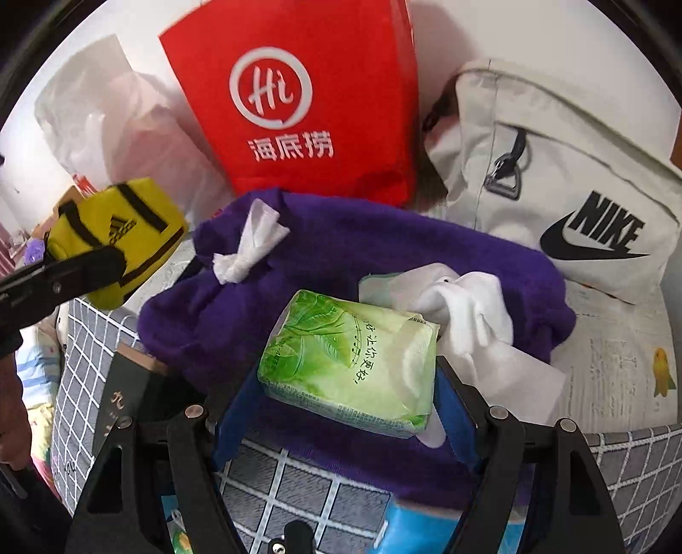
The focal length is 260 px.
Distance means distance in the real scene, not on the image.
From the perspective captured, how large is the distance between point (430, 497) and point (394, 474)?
3.5cm

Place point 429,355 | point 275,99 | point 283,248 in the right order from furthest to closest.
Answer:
point 283,248, point 275,99, point 429,355

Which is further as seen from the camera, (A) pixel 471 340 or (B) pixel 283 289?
(B) pixel 283 289

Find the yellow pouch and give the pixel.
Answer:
(124,230)

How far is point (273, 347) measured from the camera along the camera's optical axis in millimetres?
111

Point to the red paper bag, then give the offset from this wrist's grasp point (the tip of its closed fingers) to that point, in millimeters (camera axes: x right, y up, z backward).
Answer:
[299,107], offset (-43, 196, -57)

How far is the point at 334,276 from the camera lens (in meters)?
0.233

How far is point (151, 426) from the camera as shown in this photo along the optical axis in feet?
0.198

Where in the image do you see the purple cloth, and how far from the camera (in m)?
(341,256), 0.245 m

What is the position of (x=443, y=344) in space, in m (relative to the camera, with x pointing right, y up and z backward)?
(0.051, -0.028, -0.129)

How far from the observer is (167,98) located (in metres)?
0.261

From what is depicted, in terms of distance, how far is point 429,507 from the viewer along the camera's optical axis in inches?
3.75

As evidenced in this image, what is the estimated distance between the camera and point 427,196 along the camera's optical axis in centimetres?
28.8

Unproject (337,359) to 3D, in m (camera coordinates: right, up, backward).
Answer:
(-0.004, -0.029, -0.106)

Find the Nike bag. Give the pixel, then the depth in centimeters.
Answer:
(554,192), 15.4 centimeters

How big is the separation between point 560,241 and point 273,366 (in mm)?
239

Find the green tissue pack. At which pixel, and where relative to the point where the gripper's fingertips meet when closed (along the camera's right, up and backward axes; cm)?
(350, 362), offset (0.0, 0.7, 2.4)

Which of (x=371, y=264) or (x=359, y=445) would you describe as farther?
(x=371, y=264)

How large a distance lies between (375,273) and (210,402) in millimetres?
176

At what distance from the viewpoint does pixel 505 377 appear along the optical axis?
118 mm

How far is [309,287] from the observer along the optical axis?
23.6 cm

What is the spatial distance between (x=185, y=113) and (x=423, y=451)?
0.507 meters
